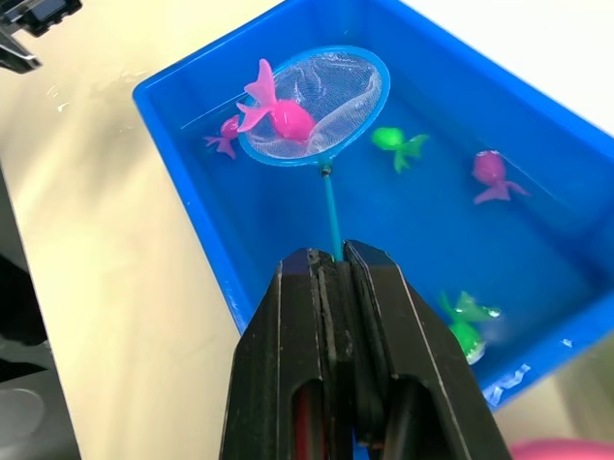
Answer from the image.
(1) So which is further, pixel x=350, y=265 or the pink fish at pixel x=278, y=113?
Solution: The pink fish at pixel x=278, y=113.
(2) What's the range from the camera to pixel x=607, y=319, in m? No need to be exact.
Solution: Around 0.14 metres.
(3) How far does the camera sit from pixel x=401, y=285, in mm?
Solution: Around 69 millimetres.
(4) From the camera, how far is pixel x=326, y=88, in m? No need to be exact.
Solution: Around 0.19 metres.
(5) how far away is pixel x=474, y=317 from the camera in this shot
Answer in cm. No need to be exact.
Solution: Around 20 centimetres.
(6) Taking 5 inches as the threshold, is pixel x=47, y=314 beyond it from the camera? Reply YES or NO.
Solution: YES.
